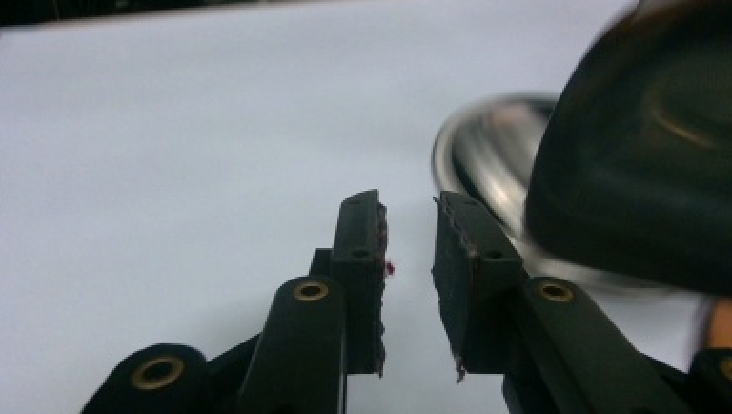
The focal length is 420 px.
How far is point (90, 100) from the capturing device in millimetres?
250

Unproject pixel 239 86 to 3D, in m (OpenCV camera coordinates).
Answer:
(-0.081, -0.077, 0.266)

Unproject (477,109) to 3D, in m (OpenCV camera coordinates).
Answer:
(0.067, -0.058, 0.249)

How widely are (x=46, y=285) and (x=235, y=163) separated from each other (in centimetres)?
9.6

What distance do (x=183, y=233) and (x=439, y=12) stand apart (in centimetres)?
28.9

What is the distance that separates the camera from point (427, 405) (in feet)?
0.447

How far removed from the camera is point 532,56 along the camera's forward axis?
31.0 cm

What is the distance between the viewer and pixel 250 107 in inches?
9.87

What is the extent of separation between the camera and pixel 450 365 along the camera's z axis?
0.479 ft

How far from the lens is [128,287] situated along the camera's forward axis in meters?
0.163

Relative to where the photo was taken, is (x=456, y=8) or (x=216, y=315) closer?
(x=216, y=315)

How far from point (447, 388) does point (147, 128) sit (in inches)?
8.12

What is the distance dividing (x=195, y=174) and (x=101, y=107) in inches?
3.52

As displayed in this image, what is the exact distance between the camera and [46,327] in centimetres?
15.1

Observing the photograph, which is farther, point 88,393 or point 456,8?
point 456,8

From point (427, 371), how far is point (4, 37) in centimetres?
36.3

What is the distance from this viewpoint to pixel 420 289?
16.8cm

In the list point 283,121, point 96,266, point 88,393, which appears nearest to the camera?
point 88,393

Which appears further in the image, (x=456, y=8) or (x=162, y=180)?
(x=456, y=8)

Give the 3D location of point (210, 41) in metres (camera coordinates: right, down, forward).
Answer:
(-0.114, -0.122, 0.307)

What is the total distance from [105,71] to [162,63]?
0.035m

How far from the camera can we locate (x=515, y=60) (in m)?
0.304

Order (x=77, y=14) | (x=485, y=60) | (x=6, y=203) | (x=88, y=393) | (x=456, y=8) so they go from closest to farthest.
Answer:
(x=88, y=393), (x=6, y=203), (x=485, y=60), (x=456, y=8), (x=77, y=14)
